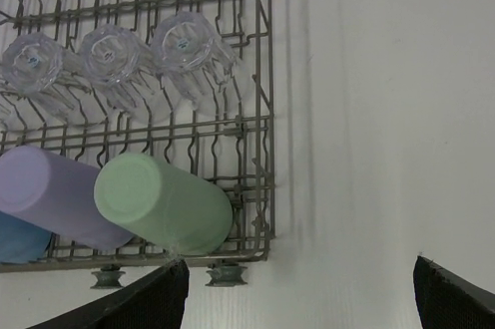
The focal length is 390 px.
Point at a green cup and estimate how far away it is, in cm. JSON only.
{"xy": [161, 202], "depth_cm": 30.3}
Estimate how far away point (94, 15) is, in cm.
52.1
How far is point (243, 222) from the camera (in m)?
0.430
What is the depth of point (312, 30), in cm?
47.2
